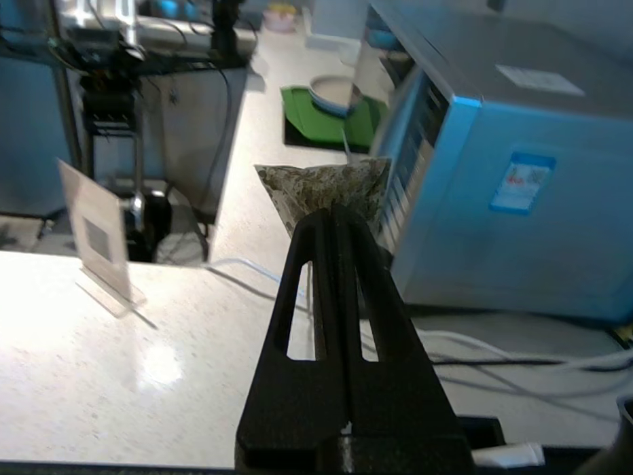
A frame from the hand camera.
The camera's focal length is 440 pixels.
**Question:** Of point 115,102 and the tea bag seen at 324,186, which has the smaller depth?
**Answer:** The tea bag seen at 324,186

